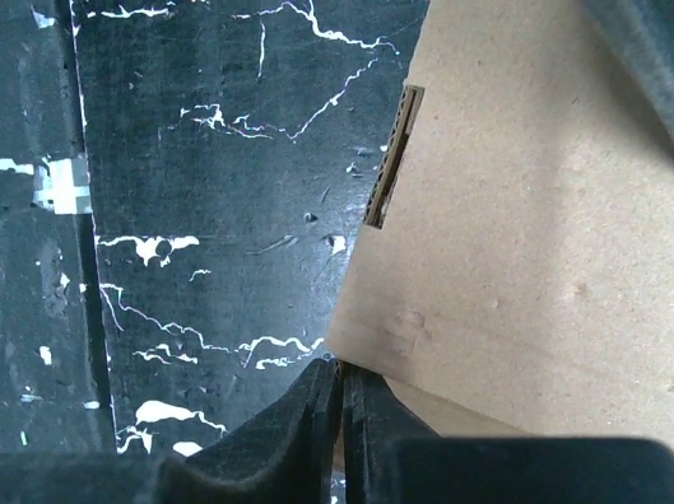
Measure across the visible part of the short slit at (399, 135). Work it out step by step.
Actual size ≈ 3.0 cm
Opposite edges: (371, 226), (415, 85)
Size in pixels = √((415 - 371)² + (226 - 85)²) = 148 px
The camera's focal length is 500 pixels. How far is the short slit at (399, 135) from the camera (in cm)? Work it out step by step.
Distance from the camera = focal length · actual size / size in pixels = 500 · 3.0 / 148 = 10.1 cm
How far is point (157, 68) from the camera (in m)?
0.171
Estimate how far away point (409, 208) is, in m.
0.107
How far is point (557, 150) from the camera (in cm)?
10.0
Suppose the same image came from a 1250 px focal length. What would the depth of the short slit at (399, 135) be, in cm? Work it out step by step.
Distance from the camera = focal length · actual size / size in pixels = 1250 · 3.0 / 148 = 25.3 cm
